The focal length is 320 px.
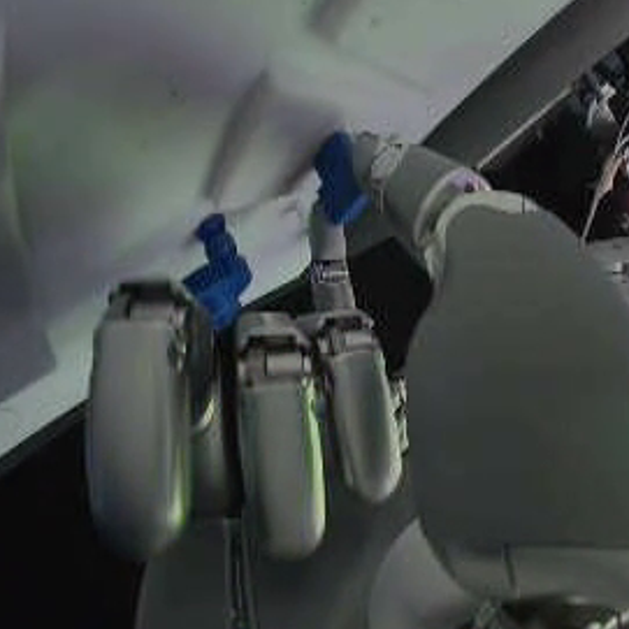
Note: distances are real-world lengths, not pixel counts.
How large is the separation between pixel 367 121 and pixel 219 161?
69 mm

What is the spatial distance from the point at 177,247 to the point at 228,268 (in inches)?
1.00

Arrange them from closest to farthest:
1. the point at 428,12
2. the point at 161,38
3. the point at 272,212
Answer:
the point at 161,38 < the point at 428,12 < the point at 272,212

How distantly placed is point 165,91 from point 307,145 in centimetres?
6.7

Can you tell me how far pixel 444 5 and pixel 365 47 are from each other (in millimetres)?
32

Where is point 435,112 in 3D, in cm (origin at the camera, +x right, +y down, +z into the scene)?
(7.1, -10.1, 16.7)

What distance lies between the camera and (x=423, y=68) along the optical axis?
11.2 cm

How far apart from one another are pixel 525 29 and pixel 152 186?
0.19 metres

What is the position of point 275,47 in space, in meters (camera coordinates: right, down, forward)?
(-0.014, -0.058, 0.075)

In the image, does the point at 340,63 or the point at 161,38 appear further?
the point at 340,63

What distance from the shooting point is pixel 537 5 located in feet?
0.32

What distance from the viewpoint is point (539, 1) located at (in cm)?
9.4

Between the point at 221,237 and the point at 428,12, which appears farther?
the point at 221,237

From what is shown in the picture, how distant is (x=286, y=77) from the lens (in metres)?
0.09

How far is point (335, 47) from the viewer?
0.08m

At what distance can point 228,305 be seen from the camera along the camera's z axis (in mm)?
191

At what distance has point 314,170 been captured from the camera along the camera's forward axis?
14.6 cm

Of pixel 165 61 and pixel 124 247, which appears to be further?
pixel 124 247

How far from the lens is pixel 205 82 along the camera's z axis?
0.07 metres

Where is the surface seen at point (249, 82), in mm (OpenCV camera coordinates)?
(-22, -53, 82)

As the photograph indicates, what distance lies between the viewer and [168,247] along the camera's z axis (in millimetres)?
133

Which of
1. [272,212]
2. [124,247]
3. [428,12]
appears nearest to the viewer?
[428,12]
